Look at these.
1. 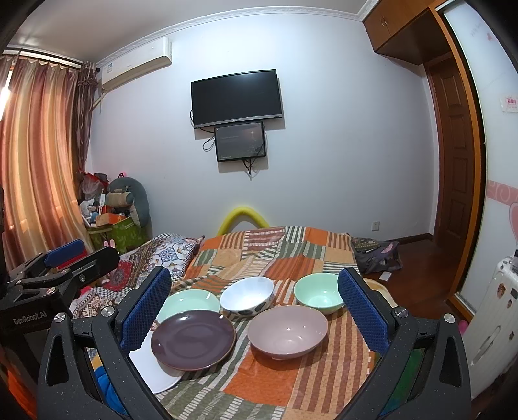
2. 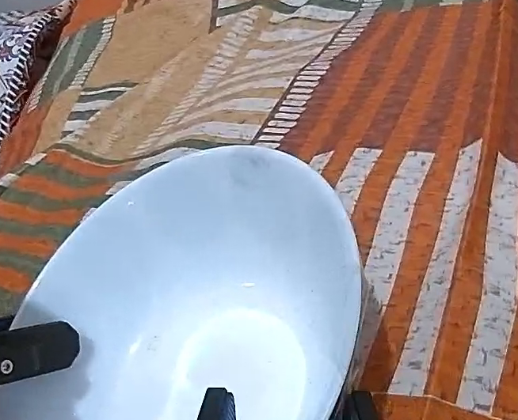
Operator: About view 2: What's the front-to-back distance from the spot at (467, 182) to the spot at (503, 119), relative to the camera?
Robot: 0.03 m
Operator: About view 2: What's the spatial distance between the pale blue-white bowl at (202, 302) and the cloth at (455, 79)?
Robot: 0.17 m
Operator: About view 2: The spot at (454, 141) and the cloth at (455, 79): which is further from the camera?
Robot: the cloth at (455, 79)
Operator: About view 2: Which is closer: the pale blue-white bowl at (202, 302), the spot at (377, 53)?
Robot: the pale blue-white bowl at (202, 302)
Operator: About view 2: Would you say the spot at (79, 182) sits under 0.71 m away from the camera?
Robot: yes
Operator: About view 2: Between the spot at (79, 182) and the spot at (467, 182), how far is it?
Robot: 0.24 m
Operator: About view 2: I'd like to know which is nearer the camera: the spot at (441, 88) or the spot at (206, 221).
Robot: the spot at (206, 221)
